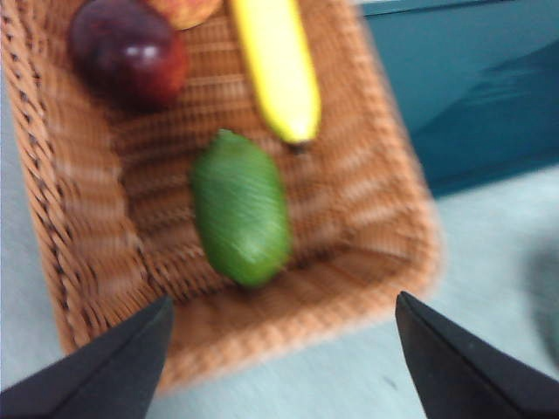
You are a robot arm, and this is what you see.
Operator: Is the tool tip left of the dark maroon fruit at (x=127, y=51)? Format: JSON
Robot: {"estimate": false}
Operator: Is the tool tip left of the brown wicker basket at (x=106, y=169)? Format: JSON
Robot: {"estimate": false}
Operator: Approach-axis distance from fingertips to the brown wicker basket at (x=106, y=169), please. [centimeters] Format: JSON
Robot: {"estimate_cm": 12.3}
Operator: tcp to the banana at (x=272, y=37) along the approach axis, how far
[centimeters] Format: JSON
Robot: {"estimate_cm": 16.2}
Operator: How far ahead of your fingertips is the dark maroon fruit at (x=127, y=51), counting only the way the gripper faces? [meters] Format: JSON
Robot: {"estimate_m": 0.115}
